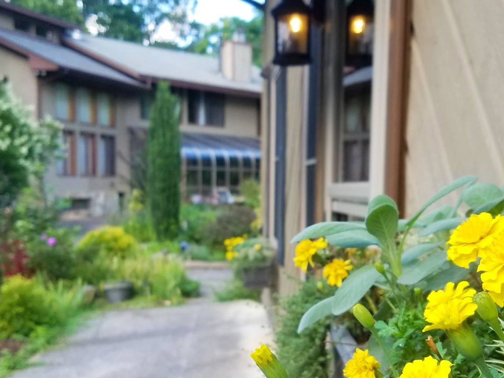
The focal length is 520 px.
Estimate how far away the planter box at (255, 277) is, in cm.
534.0
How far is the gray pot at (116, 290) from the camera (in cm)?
559.4
